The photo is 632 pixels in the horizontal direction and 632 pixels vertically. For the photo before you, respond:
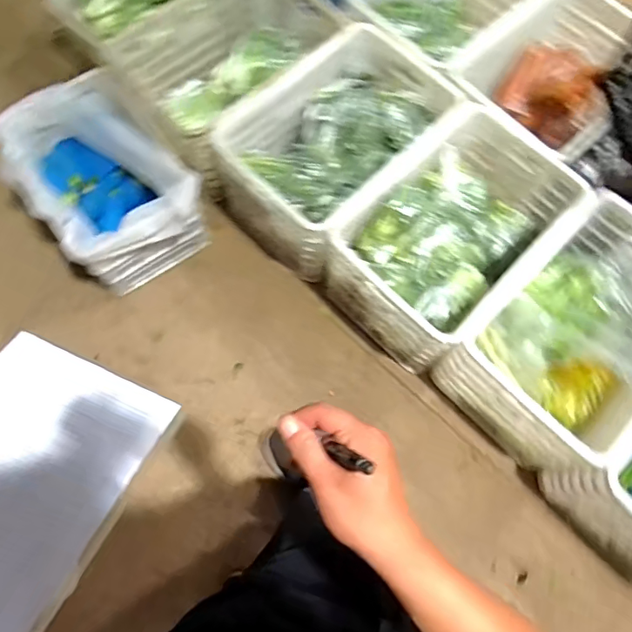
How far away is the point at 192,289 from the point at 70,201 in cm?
40.6

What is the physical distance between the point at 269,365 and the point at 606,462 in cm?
84.3

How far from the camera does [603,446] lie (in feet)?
3.504

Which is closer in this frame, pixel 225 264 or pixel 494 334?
pixel 494 334

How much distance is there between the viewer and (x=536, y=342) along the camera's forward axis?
1271mm

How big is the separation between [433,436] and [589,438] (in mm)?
357

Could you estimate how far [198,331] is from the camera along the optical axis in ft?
4.742

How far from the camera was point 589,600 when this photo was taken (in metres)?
1.228

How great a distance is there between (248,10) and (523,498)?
161.1 cm

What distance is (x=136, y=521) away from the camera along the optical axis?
1221mm

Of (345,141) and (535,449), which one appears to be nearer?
(535,449)

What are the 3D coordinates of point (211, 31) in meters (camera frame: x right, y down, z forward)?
(-0.289, -0.783, 1.381)

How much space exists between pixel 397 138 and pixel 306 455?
120.3 cm

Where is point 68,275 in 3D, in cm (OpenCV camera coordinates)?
(-71.8, -11.7, 145.3)

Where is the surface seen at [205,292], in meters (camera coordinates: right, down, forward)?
(-0.323, -0.070, 1.470)

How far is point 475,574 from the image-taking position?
4.114 ft

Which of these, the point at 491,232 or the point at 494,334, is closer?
the point at 494,334

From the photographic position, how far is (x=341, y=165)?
1.374 meters

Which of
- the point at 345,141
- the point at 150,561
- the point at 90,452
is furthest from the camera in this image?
the point at 345,141

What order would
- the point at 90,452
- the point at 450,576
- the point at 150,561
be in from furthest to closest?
the point at 150,561 > the point at 90,452 > the point at 450,576

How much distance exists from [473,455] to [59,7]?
1782 mm

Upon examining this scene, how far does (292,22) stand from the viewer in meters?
1.604

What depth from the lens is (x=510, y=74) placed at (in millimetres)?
1602
